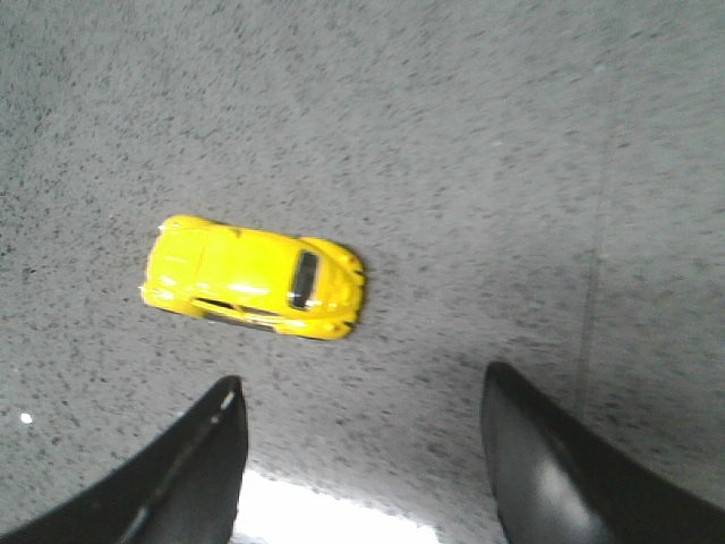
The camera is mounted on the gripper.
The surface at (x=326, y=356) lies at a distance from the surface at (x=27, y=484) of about 15.6 cm.
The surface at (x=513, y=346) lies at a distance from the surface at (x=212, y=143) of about 19.1 cm.
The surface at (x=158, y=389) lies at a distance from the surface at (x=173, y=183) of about 11.0 cm.
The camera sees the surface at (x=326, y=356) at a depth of 26.5 cm.
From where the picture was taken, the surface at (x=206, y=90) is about 32.1 cm away.
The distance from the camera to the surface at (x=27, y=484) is 26.9 cm.
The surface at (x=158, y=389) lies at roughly 27.3 cm from the camera.
